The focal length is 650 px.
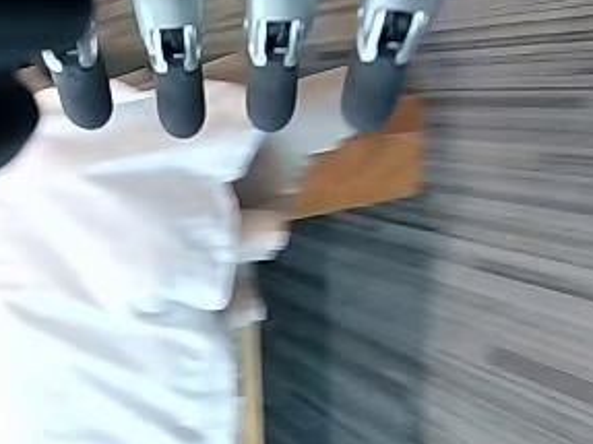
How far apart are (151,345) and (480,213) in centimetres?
42.3

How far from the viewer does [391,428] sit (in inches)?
39.39

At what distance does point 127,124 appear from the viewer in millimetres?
558

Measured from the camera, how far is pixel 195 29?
144 mm

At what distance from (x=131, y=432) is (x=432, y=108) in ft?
1.716

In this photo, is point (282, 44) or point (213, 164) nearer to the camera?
point (282, 44)

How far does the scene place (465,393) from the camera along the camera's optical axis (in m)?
0.884

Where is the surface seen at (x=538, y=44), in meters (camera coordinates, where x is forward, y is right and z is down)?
(0.732, 0.242, -0.182)

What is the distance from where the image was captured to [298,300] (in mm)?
1122

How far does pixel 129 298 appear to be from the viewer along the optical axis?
59.2 cm

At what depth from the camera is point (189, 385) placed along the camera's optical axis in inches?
26.09

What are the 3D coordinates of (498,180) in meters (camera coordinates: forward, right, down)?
(0.792, 0.222, -0.046)

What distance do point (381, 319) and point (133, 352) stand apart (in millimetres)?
453

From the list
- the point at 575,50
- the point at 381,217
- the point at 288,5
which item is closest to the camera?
the point at 288,5

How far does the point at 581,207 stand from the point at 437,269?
0.203 metres

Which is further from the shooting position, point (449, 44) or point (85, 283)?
point (449, 44)

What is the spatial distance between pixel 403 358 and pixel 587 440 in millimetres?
251

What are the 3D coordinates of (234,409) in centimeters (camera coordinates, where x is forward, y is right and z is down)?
(72.4, -6.9, 21.0)

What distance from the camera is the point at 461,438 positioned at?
2.954ft

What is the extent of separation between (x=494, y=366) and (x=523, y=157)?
0.836 ft

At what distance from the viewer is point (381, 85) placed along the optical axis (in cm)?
15.4

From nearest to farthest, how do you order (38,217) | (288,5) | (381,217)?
(288,5) → (38,217) → (381,217)

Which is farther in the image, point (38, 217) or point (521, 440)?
point (521, 440)
